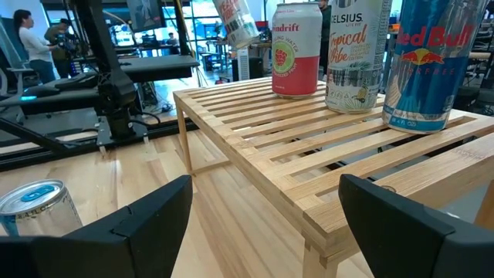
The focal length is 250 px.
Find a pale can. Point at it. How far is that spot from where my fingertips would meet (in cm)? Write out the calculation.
Where the fingertips would meet: pixel (269, 183), depth ≈ 10.9 cm
Pale can: pixel (297, 18), depth ≈ 30.7 cm
Ahead = object depth - fingertip depth = 30.7 - 10.9 = 19.8 cm
Right of the fingertips ≈ 5.5 cm
Down from the fingertips ≈ -16.9 cm
Distance = √(ahead² + right² + down²) = √(19.8² + 5.5² + (-16.9)²) = 26.6 cm
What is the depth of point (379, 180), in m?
0.17
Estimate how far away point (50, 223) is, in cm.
22.4
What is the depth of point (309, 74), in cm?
33.9
